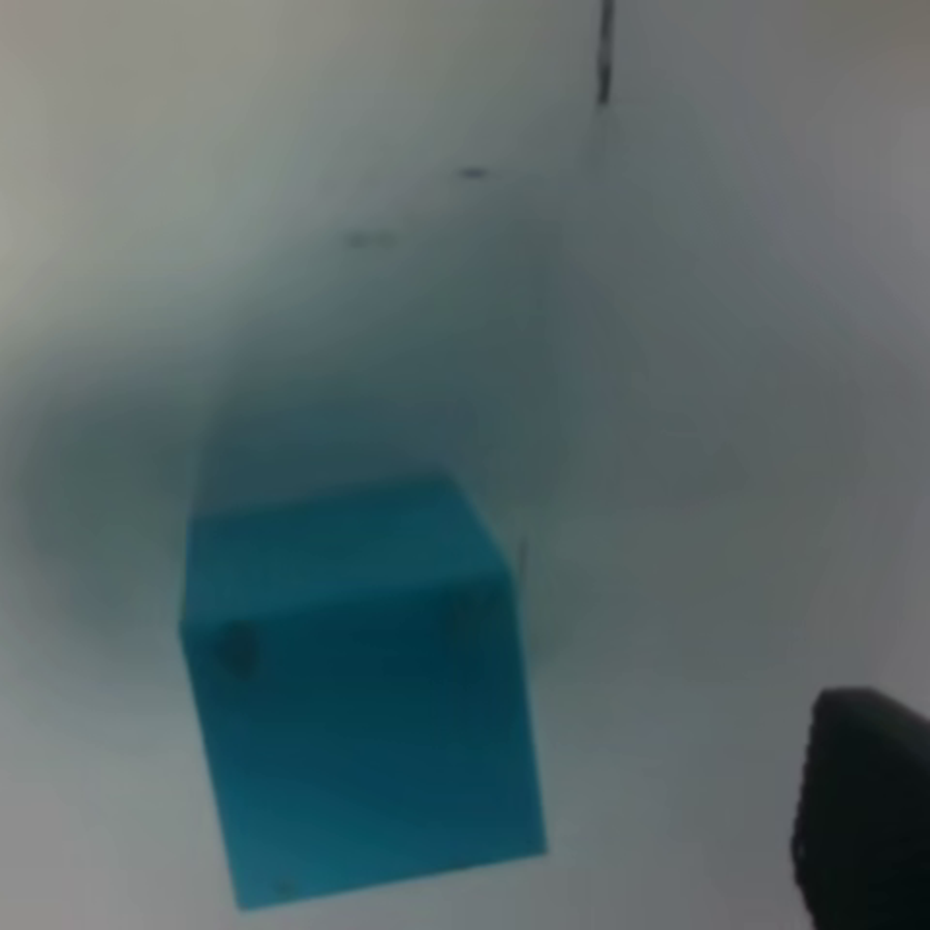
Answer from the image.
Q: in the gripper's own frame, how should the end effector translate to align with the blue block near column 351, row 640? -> It needs 1 mm right and 3 mm up.
